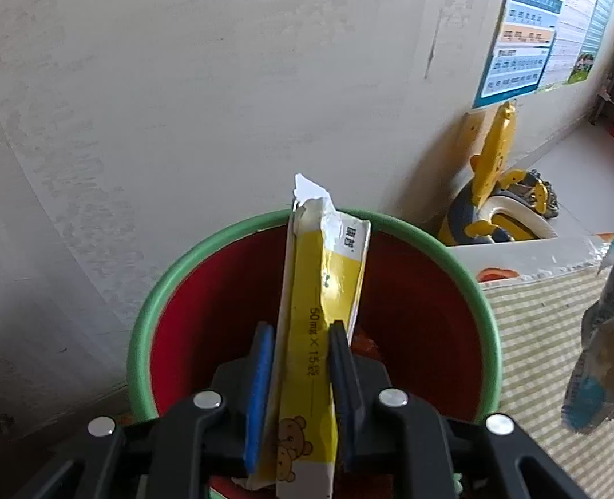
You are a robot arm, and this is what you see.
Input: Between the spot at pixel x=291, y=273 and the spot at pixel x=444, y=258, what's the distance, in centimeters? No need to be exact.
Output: 16 cm
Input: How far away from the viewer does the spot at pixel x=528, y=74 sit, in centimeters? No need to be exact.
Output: 67 cm
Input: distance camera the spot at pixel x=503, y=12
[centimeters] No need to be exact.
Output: 44 cm
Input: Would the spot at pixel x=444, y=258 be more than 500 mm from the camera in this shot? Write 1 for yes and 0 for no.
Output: 0
